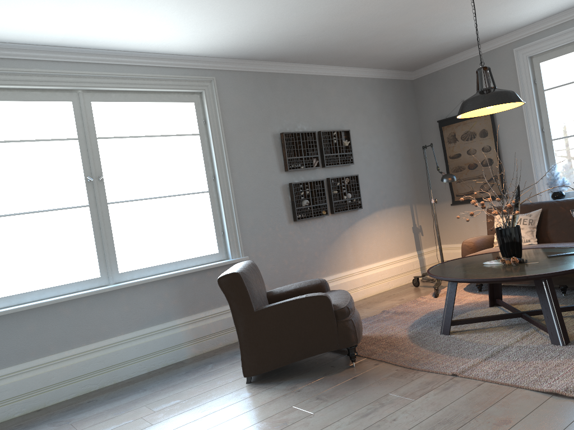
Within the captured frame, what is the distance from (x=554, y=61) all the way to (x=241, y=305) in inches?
174

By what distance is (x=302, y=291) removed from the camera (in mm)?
4050

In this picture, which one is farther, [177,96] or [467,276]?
[177,96]

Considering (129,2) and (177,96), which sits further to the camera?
(177,96)

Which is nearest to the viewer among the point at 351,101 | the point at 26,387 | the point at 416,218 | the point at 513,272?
the point at 513,272

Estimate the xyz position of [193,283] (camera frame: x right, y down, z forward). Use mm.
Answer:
(-855, 659, 4554)

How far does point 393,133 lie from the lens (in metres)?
6.47

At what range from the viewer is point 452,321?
3.85 m

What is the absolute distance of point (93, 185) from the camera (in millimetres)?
4133

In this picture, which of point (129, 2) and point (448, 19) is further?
point (448, 19)

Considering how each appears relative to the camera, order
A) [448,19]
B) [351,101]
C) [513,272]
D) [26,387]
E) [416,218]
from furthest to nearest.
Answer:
[416,218]
[351,101]
[448,19]
[26,387]
[513,272]

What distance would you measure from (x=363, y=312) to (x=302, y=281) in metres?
1.24

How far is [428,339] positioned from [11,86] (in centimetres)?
372

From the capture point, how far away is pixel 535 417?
7.69 ft

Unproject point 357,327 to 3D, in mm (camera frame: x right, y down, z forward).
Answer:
(500, 819, 3504)

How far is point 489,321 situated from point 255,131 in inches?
112

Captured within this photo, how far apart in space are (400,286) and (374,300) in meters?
0.69

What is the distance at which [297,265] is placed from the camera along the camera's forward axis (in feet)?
17.4

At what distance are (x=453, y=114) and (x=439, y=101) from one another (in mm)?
277

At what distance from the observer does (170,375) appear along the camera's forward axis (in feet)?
13.1

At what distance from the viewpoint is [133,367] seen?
4.11 metres

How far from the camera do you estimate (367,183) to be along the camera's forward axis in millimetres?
6082

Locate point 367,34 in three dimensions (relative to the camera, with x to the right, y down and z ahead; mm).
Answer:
(792, -1744, 4897)
